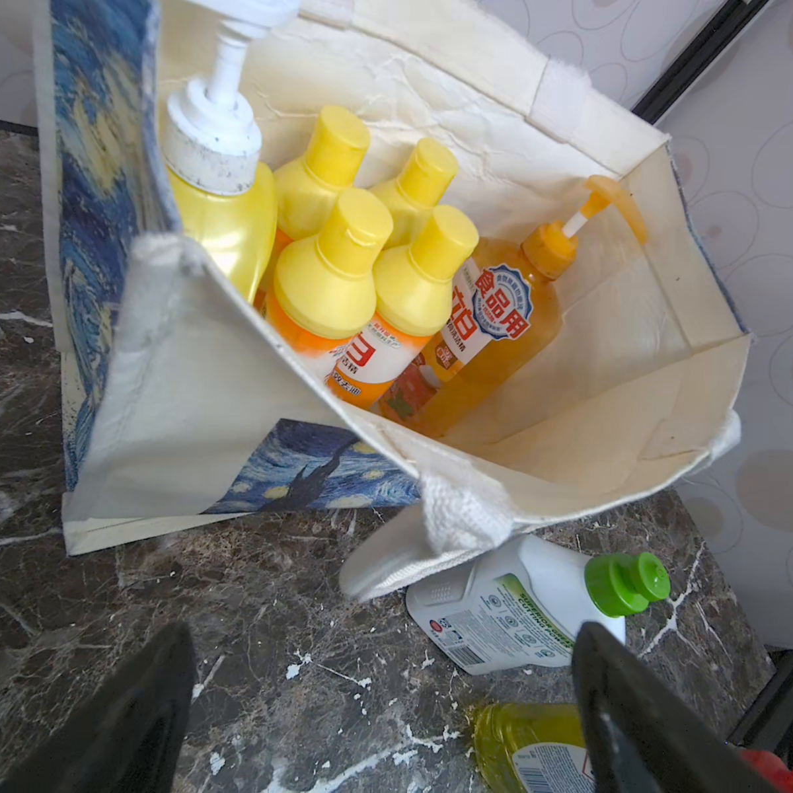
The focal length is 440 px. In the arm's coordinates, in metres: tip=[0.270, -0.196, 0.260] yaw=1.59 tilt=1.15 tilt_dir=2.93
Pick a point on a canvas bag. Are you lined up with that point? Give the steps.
Canvas bag: pixel (205, 433)
Spot straight below the gripper: (198, 709)
Error right in the image ≈ -0.043 m
Error up in the image ≈ 0.070 m
Image right, in the arm's axes = (cos(yaw), sin(yaw)) = (cos(1.59), sin(1.59)) = (-0.019, 1.000)
Image up, in the arm's axes = (-sin(yaw), cos(yaw)) = (-1.000, -0.019)
Move = error right × image right + error up × image up = -0.043 × (-0.019, 1.000) + 0.070 × (-1.000, -0.019) = (-0.069, -0.044) m
Goal = tip + move = (0.270, -0.196) + (-0.069, -0.044) = (0.201, -0.240) m
Length of the move = √((-0.069)² + (-0.044)²) = 0.082 m
Lined up (within 0.02 m)? 0.082 ≥ 0.02, so no
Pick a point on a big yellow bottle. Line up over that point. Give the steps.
Big yellow bottle: pixel (504, 315)
Spot straight below the gripper: (198, 709)
Error right in the image ≈ 0.135 m
Error up in the image ≈ 0.218 m
Image right, in the arm's axes = (cos(yaw), sin(yaw)) = (cos(1.59), sin(1.59)) = (-0.019, 1.000)
Image up, in the arm's axes = (-sin(yaw), cos(yaw)) = (-1.000, -0.019)
Move = error right × image right + error up × image up = 0.135 × (-0.019, 1.000) + 0.218 × (-1.000, -0.019) = (-0.221, 0.131) m
Goal = tip + move = (0.270, -0.196) + (-0.221, 0.131) = (0.049, -0.065) m
Length of the move = √((-0.221)² + 0.131²) = 0.257 m
Lined up before the move (within 0.02 m)? 0.257 ≥ 0.02, so no
